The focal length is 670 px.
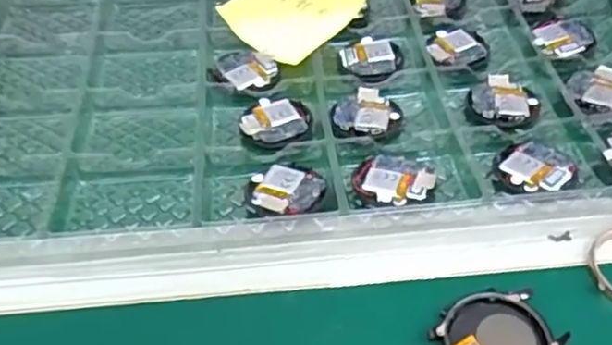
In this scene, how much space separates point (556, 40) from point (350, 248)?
0.731 ft

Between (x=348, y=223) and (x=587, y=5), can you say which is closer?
(x=348, y=223)

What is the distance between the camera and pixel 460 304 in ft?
0.970

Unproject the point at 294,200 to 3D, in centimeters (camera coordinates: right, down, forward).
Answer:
(-0.6, 1.4, 33.8)

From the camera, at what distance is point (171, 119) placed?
40.7 centimetres

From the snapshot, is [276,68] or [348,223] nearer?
[348,223]

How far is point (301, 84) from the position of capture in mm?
427

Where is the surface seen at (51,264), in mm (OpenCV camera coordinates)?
(-121, 44, 324)

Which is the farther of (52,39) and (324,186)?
(52,39)

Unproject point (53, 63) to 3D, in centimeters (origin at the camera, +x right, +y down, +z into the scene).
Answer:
(-16.7, -7.2, 44.7)

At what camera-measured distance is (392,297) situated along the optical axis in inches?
12.06

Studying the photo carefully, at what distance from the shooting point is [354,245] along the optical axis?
12.88 inches

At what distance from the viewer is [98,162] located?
1.221ft

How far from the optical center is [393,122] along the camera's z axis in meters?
0.393

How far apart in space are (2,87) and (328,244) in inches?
9.44

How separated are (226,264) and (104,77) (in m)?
0.176

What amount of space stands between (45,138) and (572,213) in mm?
294

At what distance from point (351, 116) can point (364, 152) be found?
0.029m

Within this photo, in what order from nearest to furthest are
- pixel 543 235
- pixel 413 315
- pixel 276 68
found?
1. pixel 413 315
2. pixel 543 235
3. pixel 276 68

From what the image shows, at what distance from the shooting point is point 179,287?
1.033 ft

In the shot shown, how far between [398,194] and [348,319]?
73 mm

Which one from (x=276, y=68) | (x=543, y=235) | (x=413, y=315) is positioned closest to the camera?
(x=413, y=315)

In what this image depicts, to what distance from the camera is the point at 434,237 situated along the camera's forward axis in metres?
0.330
